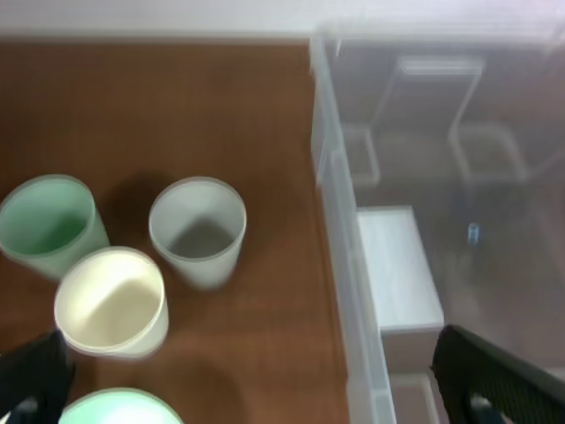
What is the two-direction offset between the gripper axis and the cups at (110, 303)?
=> left: 12.9 cm and down: 14.6 cm
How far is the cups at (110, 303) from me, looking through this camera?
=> 33.5 cm
